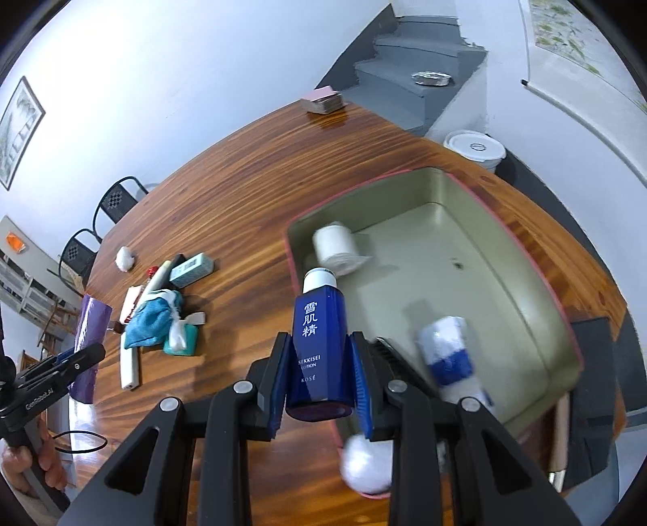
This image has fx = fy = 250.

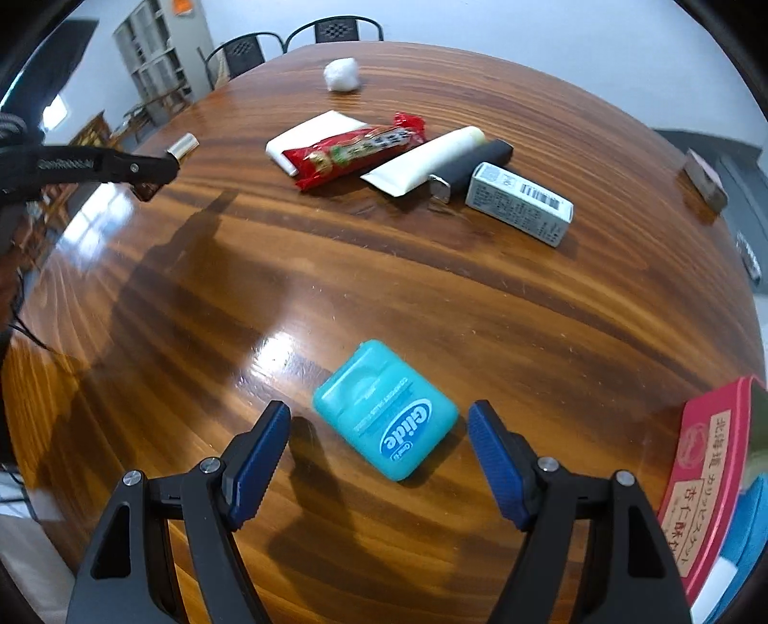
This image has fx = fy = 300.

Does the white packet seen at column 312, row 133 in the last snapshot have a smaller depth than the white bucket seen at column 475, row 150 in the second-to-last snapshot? yep
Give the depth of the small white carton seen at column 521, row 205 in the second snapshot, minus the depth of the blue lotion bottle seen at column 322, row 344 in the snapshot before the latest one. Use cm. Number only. 4
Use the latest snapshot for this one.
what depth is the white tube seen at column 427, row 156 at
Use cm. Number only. 17
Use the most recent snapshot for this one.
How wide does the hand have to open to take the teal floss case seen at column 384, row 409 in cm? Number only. 5
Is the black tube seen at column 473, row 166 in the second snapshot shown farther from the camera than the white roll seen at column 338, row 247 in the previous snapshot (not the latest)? nope
